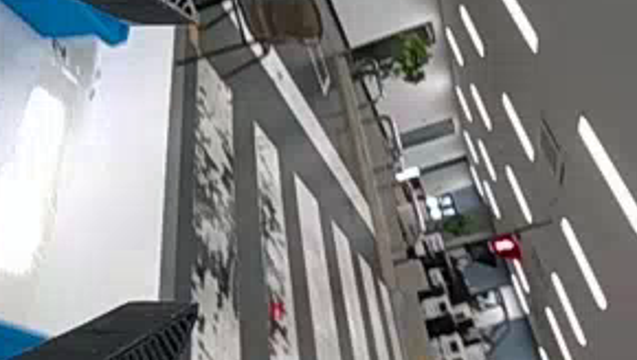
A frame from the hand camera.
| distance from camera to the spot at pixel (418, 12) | 7.20 m |
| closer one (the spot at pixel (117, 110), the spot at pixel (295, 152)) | the spot at pixel (117, 110) |
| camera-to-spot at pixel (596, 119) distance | 3.86 m |
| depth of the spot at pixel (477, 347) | 7.64 m |
